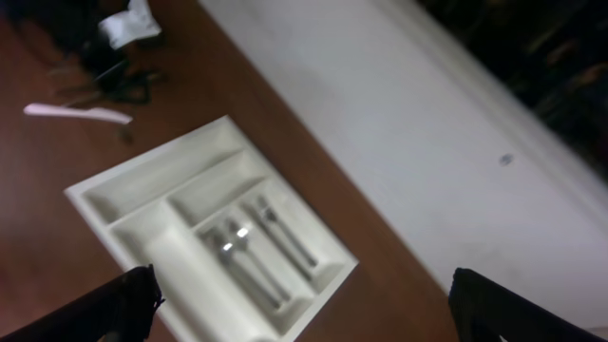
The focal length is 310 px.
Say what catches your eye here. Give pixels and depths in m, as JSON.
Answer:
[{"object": "pale wall", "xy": [381, 104], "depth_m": 0.681}, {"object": "container", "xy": [142, 185], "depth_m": 0.591}]

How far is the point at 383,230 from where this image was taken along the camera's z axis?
2.557 ft

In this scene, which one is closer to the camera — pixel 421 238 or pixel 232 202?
pixel 232 202

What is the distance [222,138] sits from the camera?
706 mm

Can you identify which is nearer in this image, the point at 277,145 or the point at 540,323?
the point at 540,323

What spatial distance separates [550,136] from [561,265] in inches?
9.61

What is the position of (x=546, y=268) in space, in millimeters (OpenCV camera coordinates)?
(472, 189, 586)

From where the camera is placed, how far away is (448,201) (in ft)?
2.182

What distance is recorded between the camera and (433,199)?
0.687 m

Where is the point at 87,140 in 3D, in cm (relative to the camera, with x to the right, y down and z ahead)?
(-42.4, -5.9, 60.7)

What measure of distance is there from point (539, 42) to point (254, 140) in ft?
3.796

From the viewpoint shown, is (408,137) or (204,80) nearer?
(408,137)

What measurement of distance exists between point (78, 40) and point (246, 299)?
0.460m

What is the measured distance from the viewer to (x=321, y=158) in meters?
0.822

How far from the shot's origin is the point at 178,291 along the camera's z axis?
0.532m

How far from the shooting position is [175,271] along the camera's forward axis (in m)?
0.547

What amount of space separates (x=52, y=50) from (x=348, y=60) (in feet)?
2.157

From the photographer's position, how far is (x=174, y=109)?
0.721 metres
